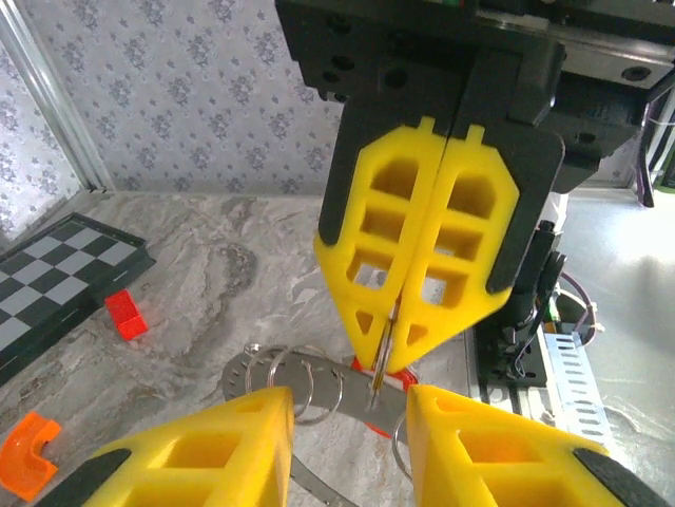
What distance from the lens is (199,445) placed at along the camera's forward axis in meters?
0.072

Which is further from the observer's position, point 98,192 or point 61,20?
point 98,192

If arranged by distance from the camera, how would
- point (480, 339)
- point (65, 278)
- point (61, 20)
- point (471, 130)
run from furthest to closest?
point (61, 20), point (65, 278), point (480, 339), point (471, 130)

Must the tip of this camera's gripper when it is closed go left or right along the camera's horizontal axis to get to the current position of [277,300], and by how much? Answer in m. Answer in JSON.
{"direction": "left", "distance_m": 0.087}

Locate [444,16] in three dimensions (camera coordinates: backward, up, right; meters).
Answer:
(-0.095, 0.055, 0.024)

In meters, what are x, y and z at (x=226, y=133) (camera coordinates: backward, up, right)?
(-0.768, 0.224, -0.217)

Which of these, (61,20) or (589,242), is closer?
(589,242)

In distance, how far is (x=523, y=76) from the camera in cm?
9.3

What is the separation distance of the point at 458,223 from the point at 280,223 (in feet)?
1.954

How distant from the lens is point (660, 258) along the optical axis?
55.8 centimetres

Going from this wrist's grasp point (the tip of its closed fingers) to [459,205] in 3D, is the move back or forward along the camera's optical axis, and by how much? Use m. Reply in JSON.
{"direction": "forward", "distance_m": 0.018}

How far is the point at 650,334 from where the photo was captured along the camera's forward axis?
46.9cm

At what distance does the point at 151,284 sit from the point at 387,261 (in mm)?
562

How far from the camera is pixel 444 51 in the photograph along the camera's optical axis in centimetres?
9.9

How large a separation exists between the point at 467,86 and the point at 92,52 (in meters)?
0.824

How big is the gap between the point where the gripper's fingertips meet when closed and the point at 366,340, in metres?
0.021

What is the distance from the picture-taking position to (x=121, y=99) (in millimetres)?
755

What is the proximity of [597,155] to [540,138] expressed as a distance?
0.158ft

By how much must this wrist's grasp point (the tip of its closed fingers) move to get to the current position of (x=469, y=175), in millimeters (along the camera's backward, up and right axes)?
(-6, 54, 29)

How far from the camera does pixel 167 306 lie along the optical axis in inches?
21.87

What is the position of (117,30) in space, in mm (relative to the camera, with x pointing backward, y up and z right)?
(-673, 368, -370)

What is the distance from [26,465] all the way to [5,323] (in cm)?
19.1

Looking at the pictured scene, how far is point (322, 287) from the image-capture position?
0.561 m

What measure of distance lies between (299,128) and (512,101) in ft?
2.240

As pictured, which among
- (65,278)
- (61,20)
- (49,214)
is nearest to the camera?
(65,278)

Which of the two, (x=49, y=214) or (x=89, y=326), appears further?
(x=49, y=214)

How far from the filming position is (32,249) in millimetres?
604
